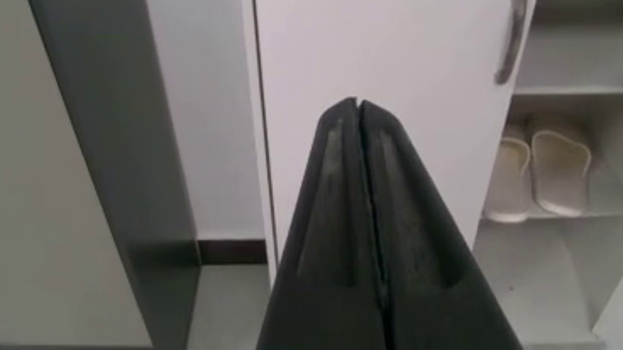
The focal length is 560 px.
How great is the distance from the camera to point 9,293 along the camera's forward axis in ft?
2.511

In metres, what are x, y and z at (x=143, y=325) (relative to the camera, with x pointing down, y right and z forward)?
(0.211, -0.237, 0.815)

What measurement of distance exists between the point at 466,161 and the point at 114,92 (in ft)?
1.321

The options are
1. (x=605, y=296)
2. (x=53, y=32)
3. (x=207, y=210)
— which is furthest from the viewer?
(x=207, y=210)

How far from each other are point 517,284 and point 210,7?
64.3 centimetres

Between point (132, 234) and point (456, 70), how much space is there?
447 mm

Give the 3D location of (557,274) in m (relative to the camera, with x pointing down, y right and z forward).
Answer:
(0.163, 0.403, 0.941)

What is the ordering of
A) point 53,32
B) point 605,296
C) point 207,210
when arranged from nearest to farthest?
point 53,32 < point 605,296 < point 207,210

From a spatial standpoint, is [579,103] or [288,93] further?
[579,103]

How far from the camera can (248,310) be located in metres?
1.060

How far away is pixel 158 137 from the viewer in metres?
0.827

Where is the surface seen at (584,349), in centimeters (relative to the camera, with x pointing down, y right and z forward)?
(27.2, 42.8, 90.5)

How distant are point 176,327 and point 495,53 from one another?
688mm

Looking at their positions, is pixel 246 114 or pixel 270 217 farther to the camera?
pixel 246 114

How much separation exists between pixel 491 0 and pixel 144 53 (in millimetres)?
468

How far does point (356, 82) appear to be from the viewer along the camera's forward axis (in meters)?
0.534

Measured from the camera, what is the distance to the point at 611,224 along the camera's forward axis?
0.804 metres

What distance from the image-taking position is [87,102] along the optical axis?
1.902 ft

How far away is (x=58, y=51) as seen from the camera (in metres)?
0.511

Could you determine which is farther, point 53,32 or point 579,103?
point 579,103

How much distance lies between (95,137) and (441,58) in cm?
36.5

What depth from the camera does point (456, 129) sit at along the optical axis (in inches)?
22.73

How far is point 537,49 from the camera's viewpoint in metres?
0.689
